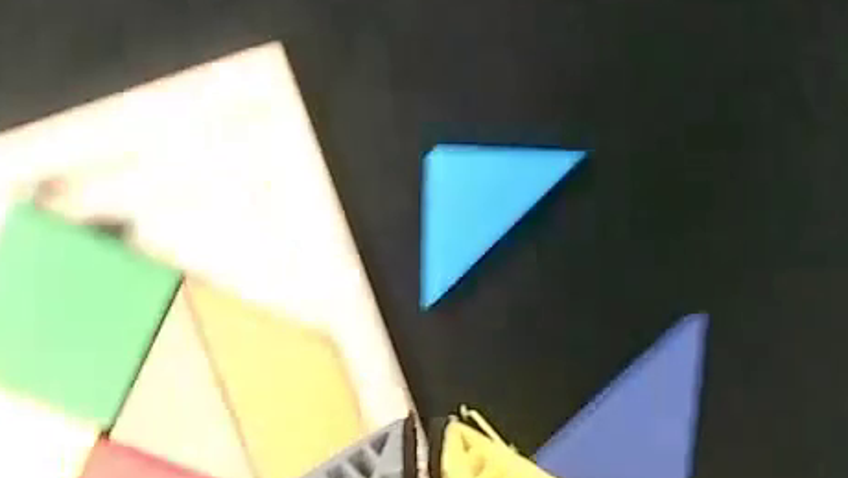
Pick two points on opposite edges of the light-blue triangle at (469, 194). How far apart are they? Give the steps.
True size ≈ 2.6 cm
Endpoints: (427, 151), (507, 233)
Size in the image = sqrt((507 - 427)^2 + (233 - 151)^2) = 115 px
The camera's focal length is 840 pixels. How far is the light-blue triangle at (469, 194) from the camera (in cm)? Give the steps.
Depth = focal length * true size / size in the image = 840 * 2.6 / 115 = 19.0 cm
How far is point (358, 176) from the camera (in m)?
0.188
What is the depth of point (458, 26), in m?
0.190
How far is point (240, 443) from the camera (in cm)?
18.2
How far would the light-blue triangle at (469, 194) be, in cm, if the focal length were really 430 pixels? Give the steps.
Depth = focal length * true size / size in the image = 430 * 2.6 / 115 = 9.7 cm
